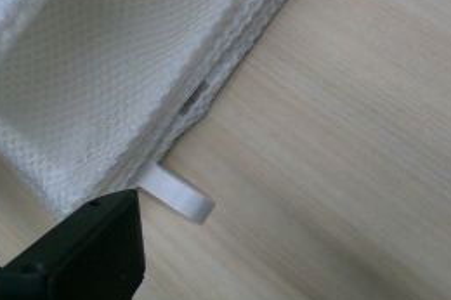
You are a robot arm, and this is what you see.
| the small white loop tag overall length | 0.03 m |
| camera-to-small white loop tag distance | 0.15 m |
